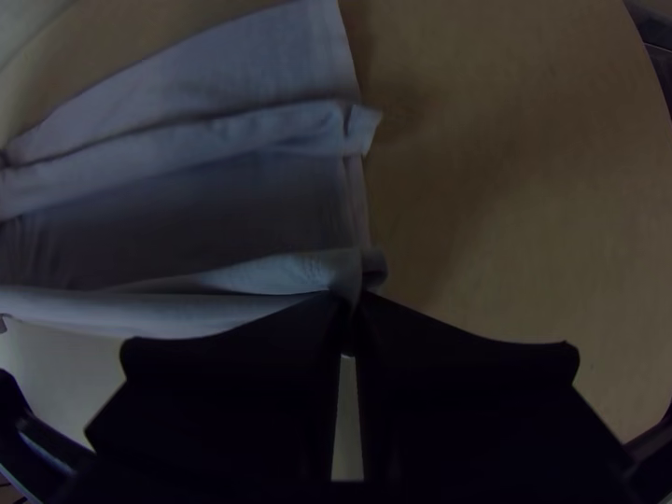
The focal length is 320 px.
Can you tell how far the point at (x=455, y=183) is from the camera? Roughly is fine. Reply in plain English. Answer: About 7 in.
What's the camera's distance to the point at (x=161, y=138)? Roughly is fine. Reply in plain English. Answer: I'd estimate 7 in.
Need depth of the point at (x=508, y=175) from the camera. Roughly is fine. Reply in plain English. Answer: Roughly 7 in.
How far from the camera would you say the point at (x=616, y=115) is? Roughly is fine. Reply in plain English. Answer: I'd estimate 6 in.
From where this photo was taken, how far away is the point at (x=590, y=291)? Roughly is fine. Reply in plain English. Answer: About 7 in from the camera.
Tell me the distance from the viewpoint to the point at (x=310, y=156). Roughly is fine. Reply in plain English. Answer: The depth is 7 in.
